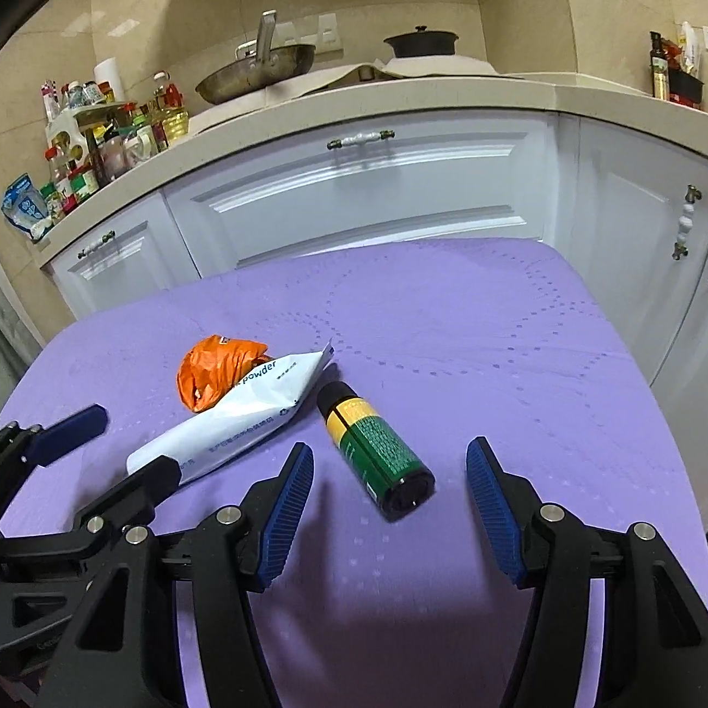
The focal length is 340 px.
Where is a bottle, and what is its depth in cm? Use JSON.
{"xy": [391, 472], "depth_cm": 11.4}
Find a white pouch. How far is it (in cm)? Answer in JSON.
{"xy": [268, 396], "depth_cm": 15.1}
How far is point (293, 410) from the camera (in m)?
0.15
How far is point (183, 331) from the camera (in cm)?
25.9
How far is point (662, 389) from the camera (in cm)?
44.9
